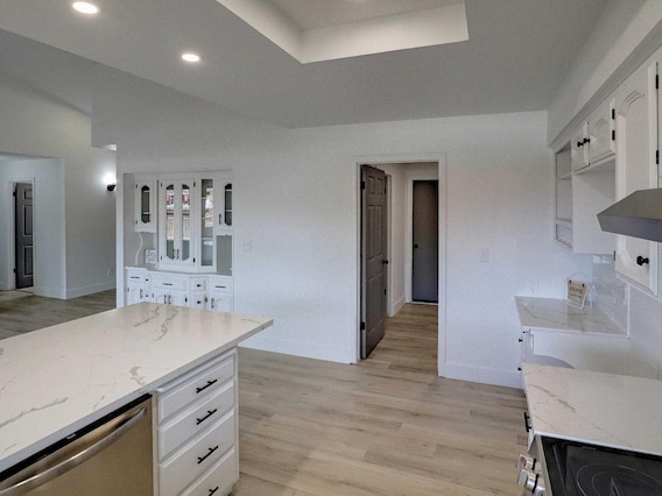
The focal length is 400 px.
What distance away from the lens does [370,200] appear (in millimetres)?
4334

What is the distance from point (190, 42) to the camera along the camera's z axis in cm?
205

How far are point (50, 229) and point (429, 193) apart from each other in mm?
6622

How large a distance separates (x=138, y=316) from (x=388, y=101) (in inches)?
92.1

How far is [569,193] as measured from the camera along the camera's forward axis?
3.21 m

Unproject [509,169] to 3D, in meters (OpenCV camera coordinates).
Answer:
(1.57, -0.69, 3.50)

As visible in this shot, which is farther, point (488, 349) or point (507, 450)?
point (488, 349)

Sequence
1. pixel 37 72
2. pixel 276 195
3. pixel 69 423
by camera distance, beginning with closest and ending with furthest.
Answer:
pixel 69 423 → pixel 276 195 → pixel 37 72

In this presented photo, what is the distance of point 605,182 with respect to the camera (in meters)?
2.43

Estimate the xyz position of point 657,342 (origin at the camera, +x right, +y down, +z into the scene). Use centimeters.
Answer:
(157, 46, 191)

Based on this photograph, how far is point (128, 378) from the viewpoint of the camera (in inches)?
58.0

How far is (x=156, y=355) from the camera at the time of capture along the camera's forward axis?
67.5 inches

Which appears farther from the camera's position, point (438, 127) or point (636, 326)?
point (438, 127)

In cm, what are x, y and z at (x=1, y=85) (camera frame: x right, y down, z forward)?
(-474, -234, 588)

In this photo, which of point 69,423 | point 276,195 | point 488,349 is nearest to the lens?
point 69,423

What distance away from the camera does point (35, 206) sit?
7224mm

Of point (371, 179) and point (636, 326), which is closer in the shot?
point (636, 326)

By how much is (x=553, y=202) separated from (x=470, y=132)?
93 cm

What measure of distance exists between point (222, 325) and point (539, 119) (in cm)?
304

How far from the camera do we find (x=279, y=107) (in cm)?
333

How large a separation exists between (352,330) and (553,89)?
2687mm

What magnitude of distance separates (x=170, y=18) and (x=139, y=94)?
3662 mm

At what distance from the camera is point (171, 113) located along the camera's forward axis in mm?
4790
